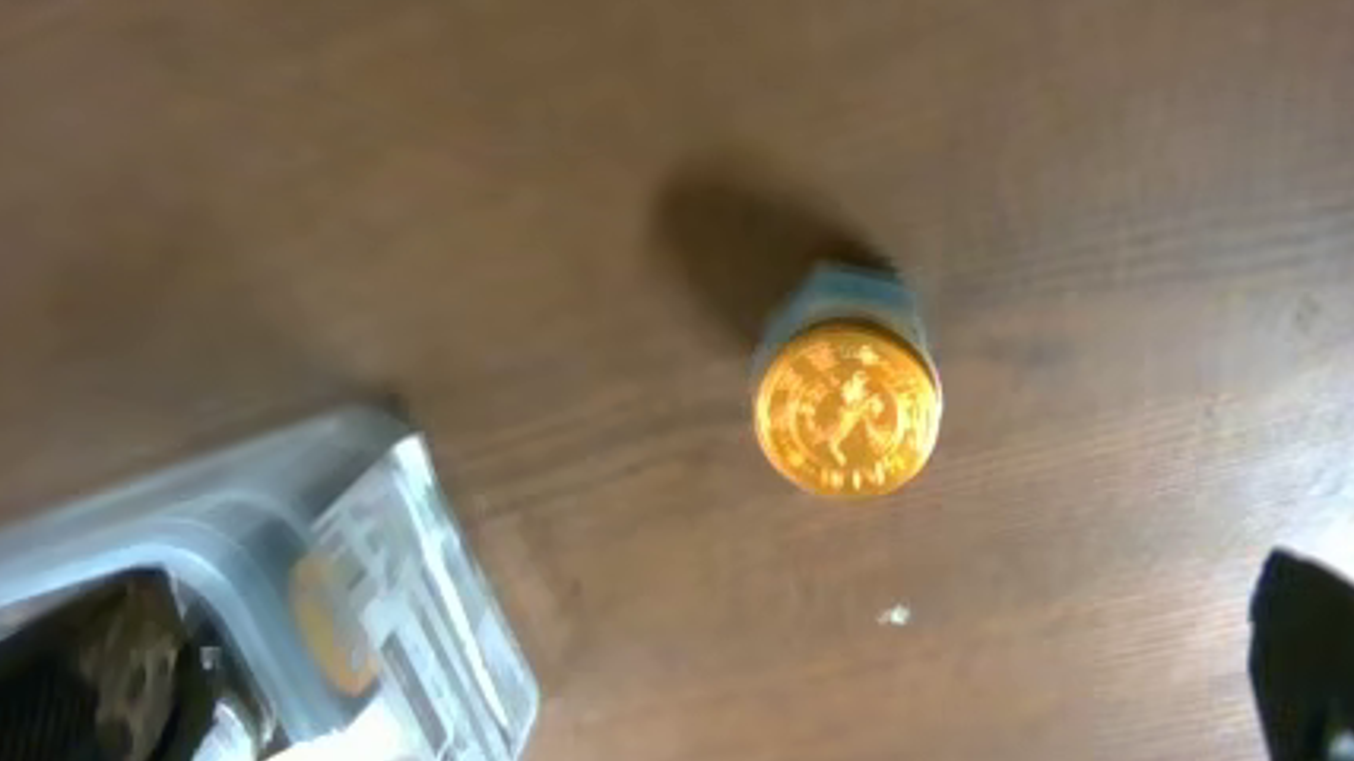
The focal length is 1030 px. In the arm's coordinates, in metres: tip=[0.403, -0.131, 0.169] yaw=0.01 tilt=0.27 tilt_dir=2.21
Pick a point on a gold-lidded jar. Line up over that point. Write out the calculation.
Gold-lidded jar: at (848, 385)
Spot straight below the gripper: (795, 244)
Gap right in the image ≈ 0.015 m
Gap up in the image ≈ -0.020 m
Image right, in the arm's axes = (cos(yaw), sin(yaw)) = (cos(0.01), sin(0.01)) = (1.000, 0.010)
Image up, in the arm's axes = (-sin(yaw), cos(yaw)) = (-0.010, 1.000)
Move = gap right × image right + gap up × image up = 0.015 × (1.000, 0.010) + (-0.020) × (-0.010, 1.000) = (0.015, -0.020) m
New position = tip + move = (0.403, -0.131) + (0.015, -0.020) = (0.418, -0.151) m
Distance to move = √(0.015² + (-0.020)²) = 0.025 m
Already lined up (within 0.02 m)? 0.025 ≥ 0.02, so no
